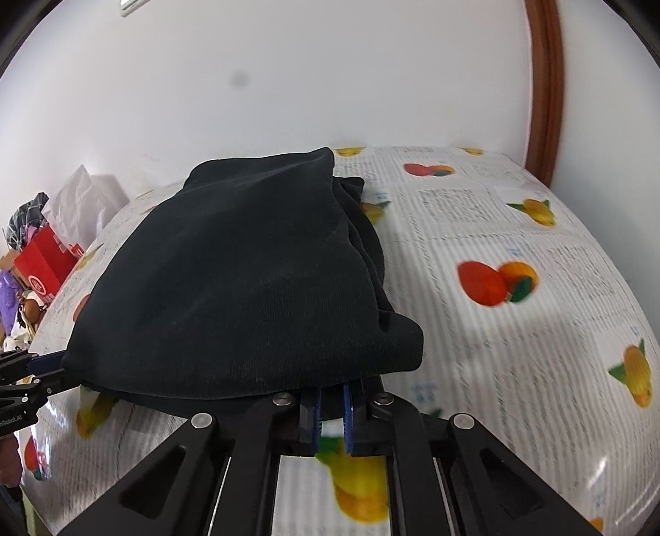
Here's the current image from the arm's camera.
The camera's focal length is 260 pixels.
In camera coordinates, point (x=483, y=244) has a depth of 22.8 cm.
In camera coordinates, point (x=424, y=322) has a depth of 17.5 cm.
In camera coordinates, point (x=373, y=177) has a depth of 36.1 cm.
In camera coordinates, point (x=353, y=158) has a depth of 43.1 cm.
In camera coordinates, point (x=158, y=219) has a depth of 20.9 cm.
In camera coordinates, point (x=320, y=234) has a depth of 15.8 cm.
